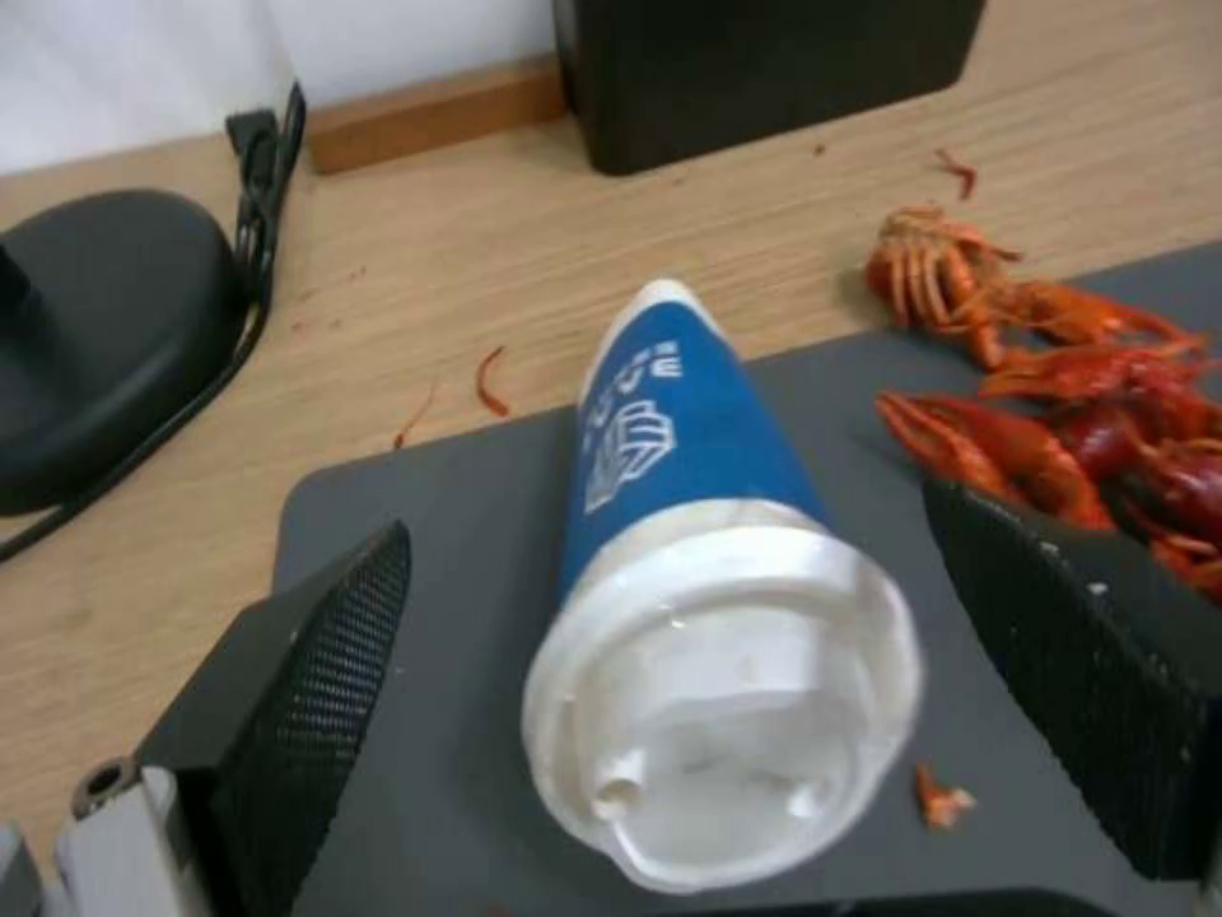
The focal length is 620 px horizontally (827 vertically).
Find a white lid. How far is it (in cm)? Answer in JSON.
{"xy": [723, 692], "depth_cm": 12.4}
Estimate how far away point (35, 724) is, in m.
0.22
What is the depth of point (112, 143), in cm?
39.7
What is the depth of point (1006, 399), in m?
0.24
